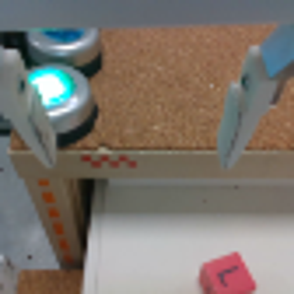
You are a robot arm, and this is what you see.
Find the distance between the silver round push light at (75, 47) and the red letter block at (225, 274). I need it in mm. 250
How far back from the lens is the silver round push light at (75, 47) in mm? 336
